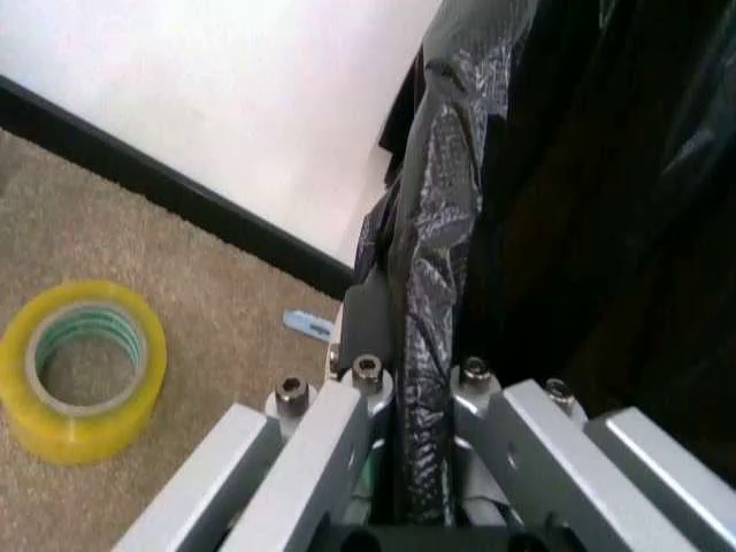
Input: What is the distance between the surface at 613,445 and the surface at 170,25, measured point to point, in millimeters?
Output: roughly 429mm
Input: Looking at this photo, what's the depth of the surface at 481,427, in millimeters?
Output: roughly 87mm
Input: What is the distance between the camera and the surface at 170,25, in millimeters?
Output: roughly 361mm
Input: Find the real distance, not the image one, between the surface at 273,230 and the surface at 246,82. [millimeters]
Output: roughly 159mm
